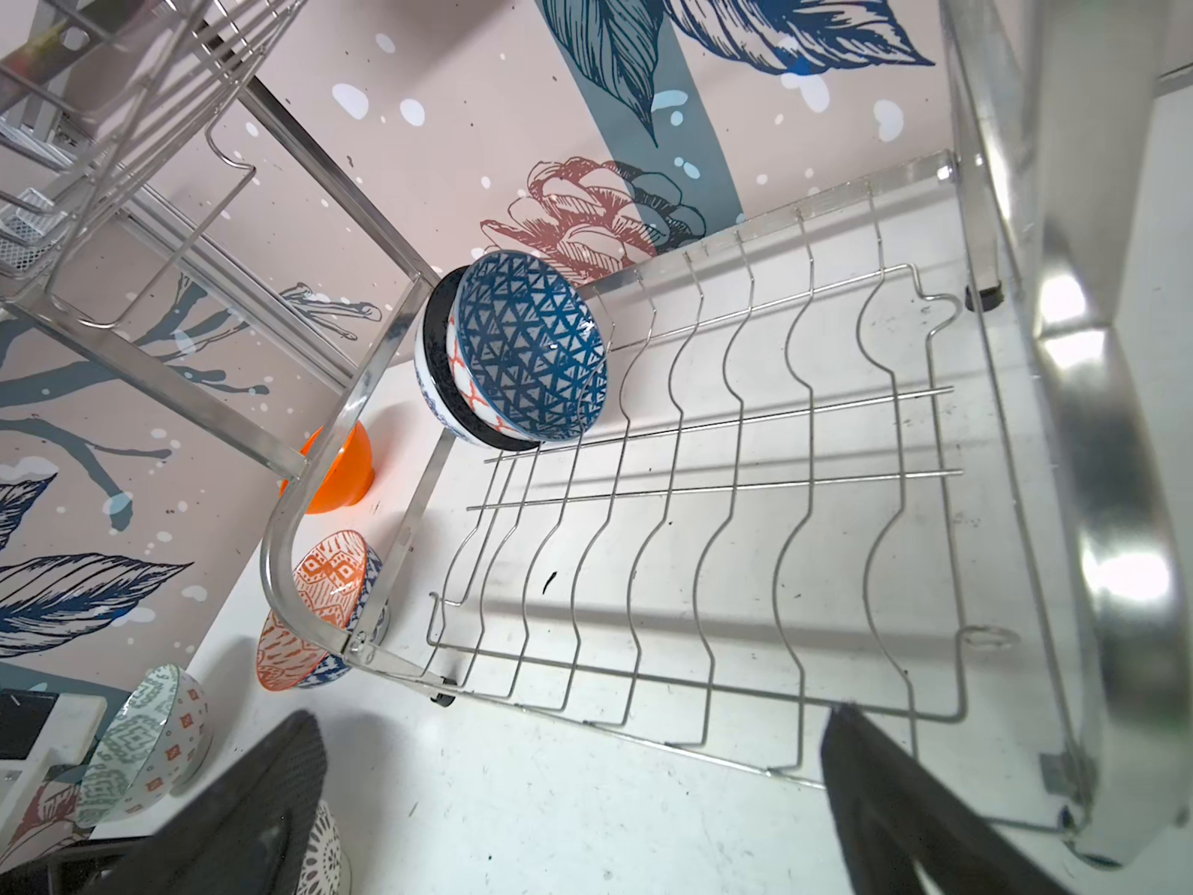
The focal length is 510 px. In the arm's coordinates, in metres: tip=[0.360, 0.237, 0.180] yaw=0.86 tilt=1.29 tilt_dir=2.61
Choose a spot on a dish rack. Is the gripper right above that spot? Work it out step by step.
Dish rack: pixel (768, 552)
Where the gripper would land: (792, 851)
Error right in the image ≈ 0.025 m (measured parallel to the ground, though from here the point appears left of the landing spot)
Error up in the image ≈ 0.117 m
Image right, in the arm's axes = (cos(yaw), sin(yaw)) = (cos(0.86), sin(0.86)) = (0.652, 0.758)
Image up, in the arm's axes = (-sin(yaw), cos(yaw)) = (-0.758, 0.652)
Move = error right × image right + error up × image up = 0.025 × (0.652, 0.758) + 0.117 × (-0.758, 0.652) = (-0.072, 0.095) m
Goal = tip + move = (0.360, 0.237) + (-0.072, 0.095) = (0.288, 0.332) m
Length of the move = √((-0.072)² + 0.095²) = 0.119 m
Lined up (within 0.02 m)? 0.119 ≥ 0.02, so no
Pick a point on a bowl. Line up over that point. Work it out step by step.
Bowl: pixel (523, 332)
Where the gripper would land: (792, 851)
Error right in the image ≈ -0.080 m
Error up in the image ≈ 0.275 m
Image right, in the arm's axes = (cos(yaw), sin(yaw)) = (cos(0.86), sin(0.86)) = (0.652, 0.758)
Image up, in the arm's axes = (-sin(yaw), cos(yaw)) = (-0.758, 0.652)
Move = error right × image right + error up × image up = -0.080 × (0.652, 0.758) + 0.275 × (-0.758, 0.652) = (-0.261, 0.119) m
Goal = tip + move = (0.360, 0.237) + (-0.261, 0.119) = (0.099, 0.356) m
Length of the move = √((-0.261)² + 0.119²) = 0.287 m
Lined up before moving (within 0.02 m)? 0.287 ≥ 0.02, so no
